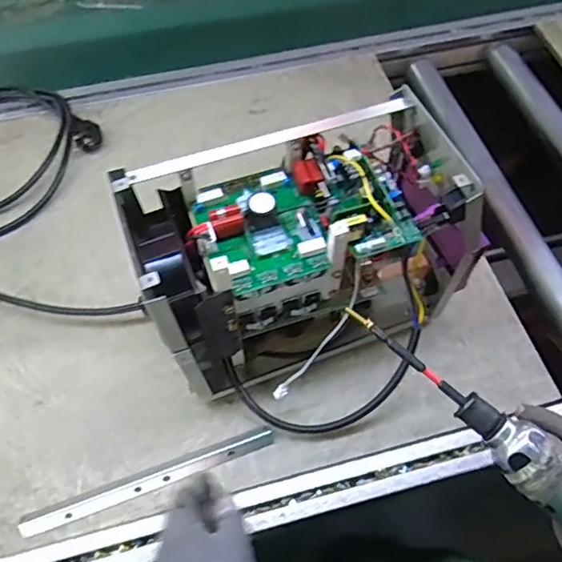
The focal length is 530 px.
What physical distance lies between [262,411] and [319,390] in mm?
73

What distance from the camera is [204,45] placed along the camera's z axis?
1024mm

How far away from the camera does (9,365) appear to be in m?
0.596

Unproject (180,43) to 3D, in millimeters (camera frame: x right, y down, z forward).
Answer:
(-191, -452, 1003)

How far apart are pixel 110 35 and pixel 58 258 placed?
1.568 ft

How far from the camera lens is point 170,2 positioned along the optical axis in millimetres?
970

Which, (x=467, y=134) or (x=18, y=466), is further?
(x=467, y=134)

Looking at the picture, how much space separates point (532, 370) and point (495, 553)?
1.139 feet

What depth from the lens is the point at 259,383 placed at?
22.99 inches

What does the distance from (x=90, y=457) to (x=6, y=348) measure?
0.170 meters

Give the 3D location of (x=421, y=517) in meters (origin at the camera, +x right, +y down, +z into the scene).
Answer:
(0.221, 0.372, 0.828)

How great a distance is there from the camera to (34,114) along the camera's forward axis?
0.795 m

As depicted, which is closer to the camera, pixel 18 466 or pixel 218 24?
pixel 18 466

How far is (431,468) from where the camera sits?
21.07 inches

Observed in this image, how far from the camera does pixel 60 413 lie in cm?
56.7

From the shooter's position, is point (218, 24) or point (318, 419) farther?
point (218, 24)

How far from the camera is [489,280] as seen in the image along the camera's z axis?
649 mm

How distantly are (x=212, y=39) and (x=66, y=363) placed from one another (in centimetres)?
71.8

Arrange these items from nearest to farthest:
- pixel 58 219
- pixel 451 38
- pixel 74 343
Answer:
pixel 74 343
pixel 58 219
pixel 451 38

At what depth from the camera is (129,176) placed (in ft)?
1.413

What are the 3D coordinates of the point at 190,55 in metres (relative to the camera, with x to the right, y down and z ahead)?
(-0.176, -0.437, 1.021)

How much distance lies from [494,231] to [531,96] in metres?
0.270

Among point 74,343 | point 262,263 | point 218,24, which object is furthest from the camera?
point 218,24
